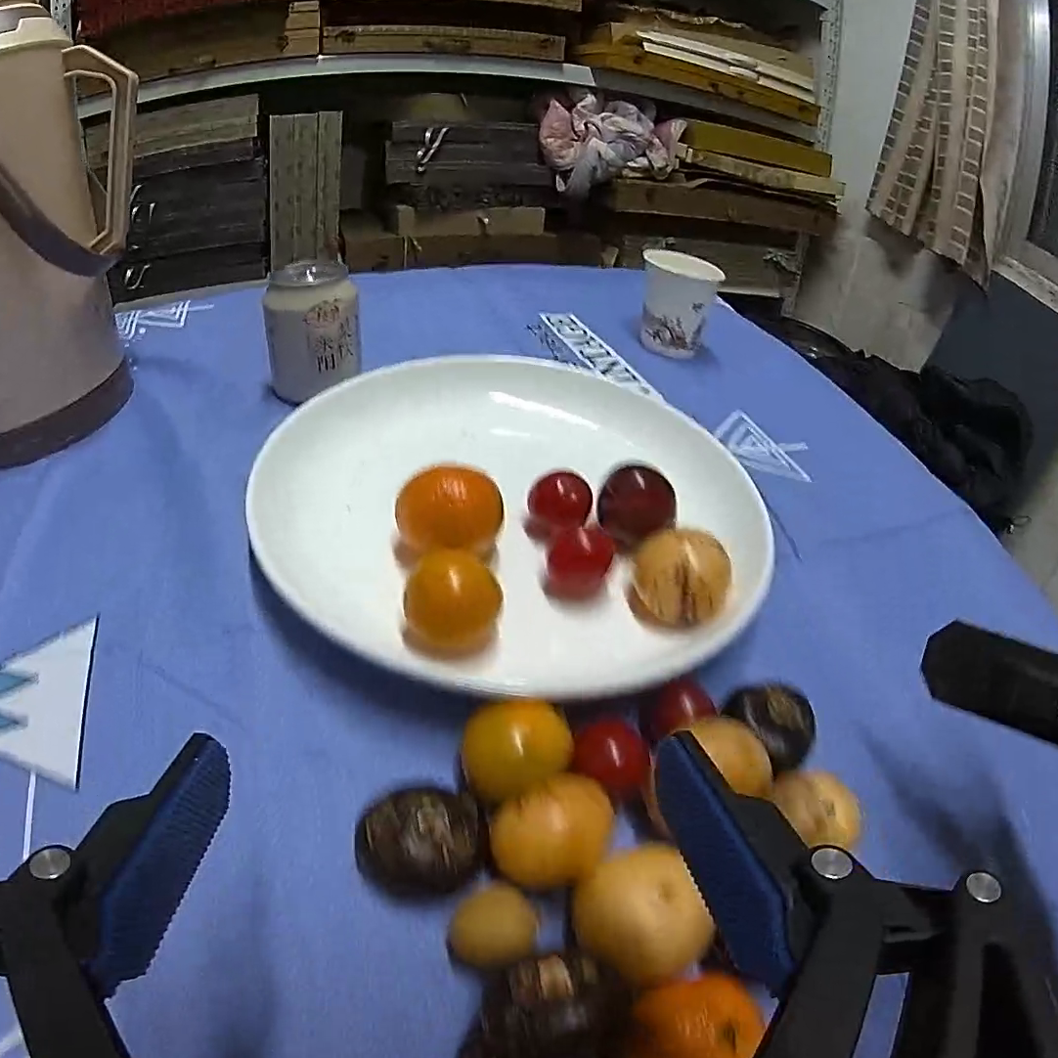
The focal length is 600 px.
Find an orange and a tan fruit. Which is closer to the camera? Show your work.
Orange: pixel (686, 1041), depth ≈ 11.3 cm
Tan fruit: pixel (679, 577), depth ≈ 23.3 cm
Compare the depths: 11.3 < 23.3
Closer: orange
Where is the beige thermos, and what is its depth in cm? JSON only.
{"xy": [2, 235], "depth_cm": 25.1}
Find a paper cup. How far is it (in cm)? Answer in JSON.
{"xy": [679, 303], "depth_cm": 44.1}
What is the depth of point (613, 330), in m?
0.512
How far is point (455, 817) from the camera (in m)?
0.180
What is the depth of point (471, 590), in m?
0.224
